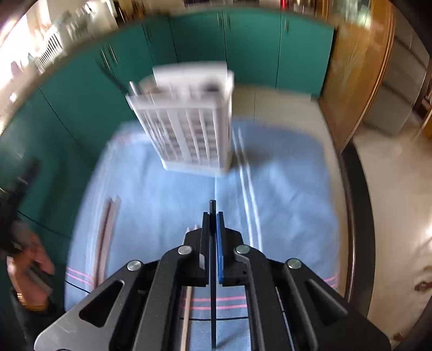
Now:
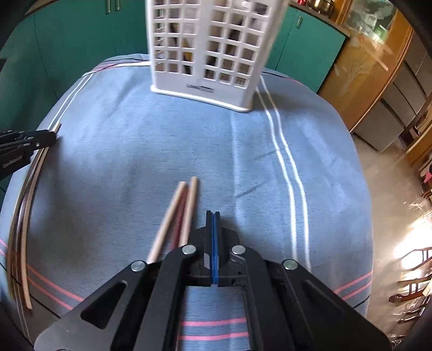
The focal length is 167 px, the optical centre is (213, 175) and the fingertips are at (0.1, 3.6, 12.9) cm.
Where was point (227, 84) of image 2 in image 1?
[207, 160]
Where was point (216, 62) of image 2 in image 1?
[195, 149]
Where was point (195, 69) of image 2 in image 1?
[184, 155]
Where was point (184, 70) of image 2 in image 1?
[178, 156]
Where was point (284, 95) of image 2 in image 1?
[255, 148]
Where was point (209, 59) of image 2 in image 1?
[190, 148]
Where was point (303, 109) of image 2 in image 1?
[271, 157]
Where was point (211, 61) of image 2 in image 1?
[191, 149]
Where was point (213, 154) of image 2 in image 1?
[204, 211]
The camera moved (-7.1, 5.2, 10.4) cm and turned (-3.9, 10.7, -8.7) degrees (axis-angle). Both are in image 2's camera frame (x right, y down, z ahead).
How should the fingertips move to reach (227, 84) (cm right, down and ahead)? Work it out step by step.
In image 1: (207, 160)
Lens distortion: too large to triangulate
Estimated depth: about 16.2 cm
Right of the camera: about 1.6 cm
Down from the camera: about -9.9 cm
From the fingertips = (right, down, depth) - fingertips = (1.6, -9.9, 16.2) - (0.1, 3.6, 12.9) = (1.5, -13.5, 3.3) cm
Would closing now pinch that exact spot? no
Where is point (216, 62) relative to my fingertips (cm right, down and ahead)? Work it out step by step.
In image 1: (195, 149)
Lens distortion: too large to triangulate
Estimated depth: about 14.3 cm
Right of the camera: about 0.3 cm
Down from the camera: about -11.6 cm
From the fingertips = (right, down, depth) - fingertips = (0.3, -11.6, 14.3) - (0.1, 3.6, 12.9) = (0.2, -15.2, 1.4) cm
Would closing now pinch that exact spot? no
